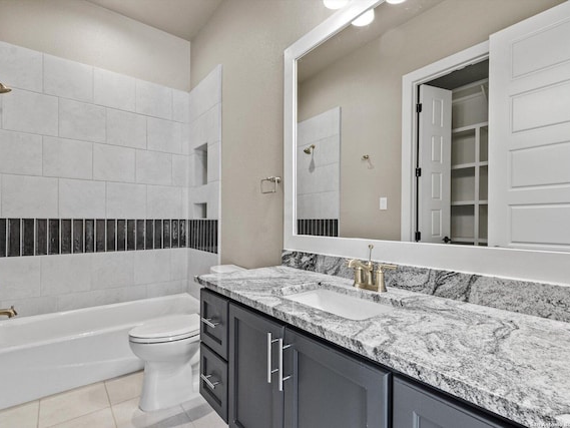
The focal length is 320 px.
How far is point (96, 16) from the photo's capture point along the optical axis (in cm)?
281

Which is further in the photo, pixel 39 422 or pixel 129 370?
pixel 129 370

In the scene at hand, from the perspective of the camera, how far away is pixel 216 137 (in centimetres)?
276

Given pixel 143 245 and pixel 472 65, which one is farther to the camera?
pixel 143 245

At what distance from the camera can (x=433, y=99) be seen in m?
1.20

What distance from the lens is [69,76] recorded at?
2678 millimetres

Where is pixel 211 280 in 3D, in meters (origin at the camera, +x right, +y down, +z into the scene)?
(-0.33, 0.30, 1.48)

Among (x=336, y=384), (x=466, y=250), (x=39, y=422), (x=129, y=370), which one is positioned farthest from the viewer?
(x=129, y=370)

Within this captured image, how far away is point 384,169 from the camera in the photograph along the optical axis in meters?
1.38

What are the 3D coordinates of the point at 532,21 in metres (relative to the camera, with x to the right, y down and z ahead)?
(0.72, -0.56, 0.92)

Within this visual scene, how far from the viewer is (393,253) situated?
4.30 ft

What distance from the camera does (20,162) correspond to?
248cm

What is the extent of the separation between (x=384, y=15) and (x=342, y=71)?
0.30 metres

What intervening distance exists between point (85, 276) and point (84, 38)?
199 cm

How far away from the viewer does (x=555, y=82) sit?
2.88ft

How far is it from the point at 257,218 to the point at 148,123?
5.36 feet

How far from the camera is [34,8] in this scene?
256 centimetres

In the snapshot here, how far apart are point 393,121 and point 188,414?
6.42 feet

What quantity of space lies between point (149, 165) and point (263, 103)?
1475 millimetres

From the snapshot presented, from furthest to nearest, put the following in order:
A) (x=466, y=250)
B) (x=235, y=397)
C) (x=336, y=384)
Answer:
(x=235, y=397) > (x=466, y=250) > (x=336, y=384)

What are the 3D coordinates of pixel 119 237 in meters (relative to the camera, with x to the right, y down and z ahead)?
(-1.46, 0.20, 2.91)

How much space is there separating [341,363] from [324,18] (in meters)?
1.66
